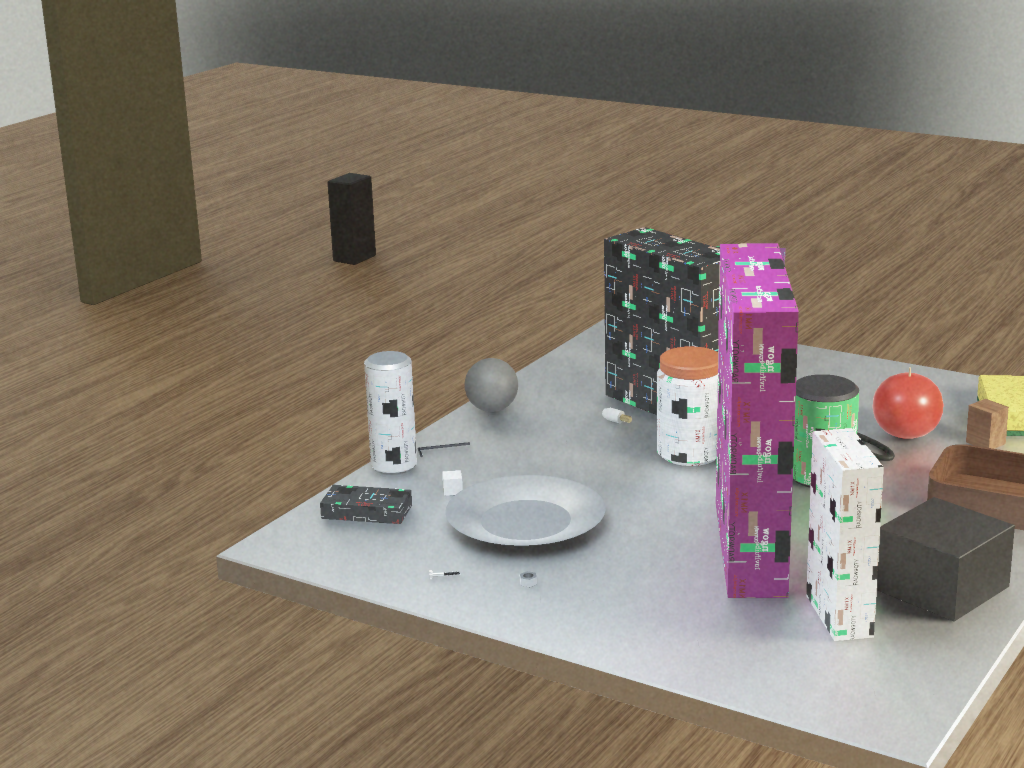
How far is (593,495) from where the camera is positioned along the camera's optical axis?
183.7cm

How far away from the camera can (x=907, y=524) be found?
1.64 m

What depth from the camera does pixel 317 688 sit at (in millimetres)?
2882

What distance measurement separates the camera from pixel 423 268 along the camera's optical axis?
502.6 cm

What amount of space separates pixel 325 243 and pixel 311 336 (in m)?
0.84

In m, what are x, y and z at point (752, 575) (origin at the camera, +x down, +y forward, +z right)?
(0.185, 1.640, 0.232)

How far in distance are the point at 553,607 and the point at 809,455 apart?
383 millimetres

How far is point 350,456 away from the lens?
3.77 m

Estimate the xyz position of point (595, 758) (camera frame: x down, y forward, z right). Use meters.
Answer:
(0.588, 2.667, 0.131)

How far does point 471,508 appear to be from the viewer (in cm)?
183.0

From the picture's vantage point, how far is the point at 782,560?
163.2 cm

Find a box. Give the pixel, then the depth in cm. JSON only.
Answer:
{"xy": [844, 533], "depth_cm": 152.8}

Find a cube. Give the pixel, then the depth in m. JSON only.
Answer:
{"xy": [452, 482], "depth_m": 1.878}

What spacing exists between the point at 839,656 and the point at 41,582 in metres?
2.10

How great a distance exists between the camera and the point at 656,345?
2045 millimetres

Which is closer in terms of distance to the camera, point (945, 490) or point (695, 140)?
point (945, 490)

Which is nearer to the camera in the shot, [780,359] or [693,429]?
[780,359]

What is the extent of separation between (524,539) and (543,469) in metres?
0.18

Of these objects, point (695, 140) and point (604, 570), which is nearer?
point (604, 570)
